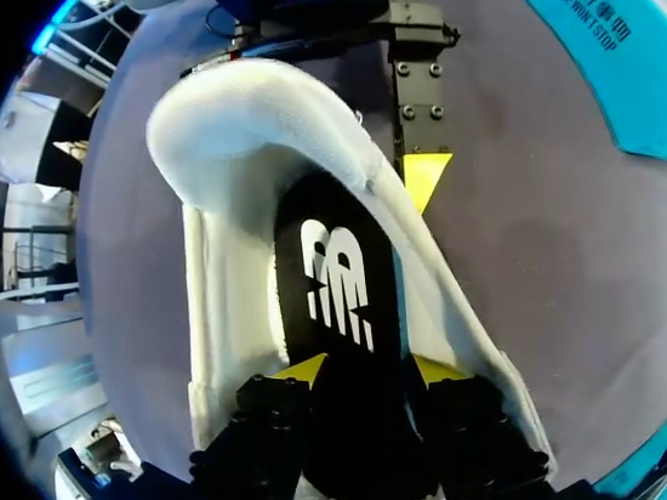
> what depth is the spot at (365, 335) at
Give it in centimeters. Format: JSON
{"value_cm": 11.1}
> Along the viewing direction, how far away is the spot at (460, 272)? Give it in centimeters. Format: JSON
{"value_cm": 13.3}
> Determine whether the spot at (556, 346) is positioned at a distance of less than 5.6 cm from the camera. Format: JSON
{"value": false}
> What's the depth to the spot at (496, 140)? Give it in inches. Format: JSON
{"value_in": 5.1}
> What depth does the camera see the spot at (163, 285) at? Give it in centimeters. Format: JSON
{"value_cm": 17.6}
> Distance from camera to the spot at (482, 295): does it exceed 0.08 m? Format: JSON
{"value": true}
